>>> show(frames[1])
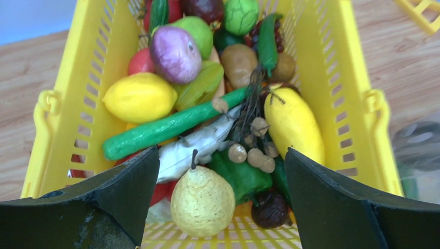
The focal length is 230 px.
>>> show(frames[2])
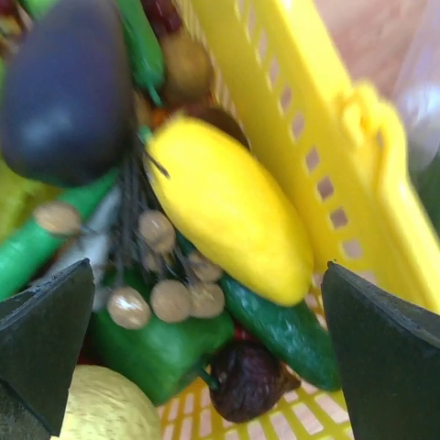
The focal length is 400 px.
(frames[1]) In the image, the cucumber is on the left.
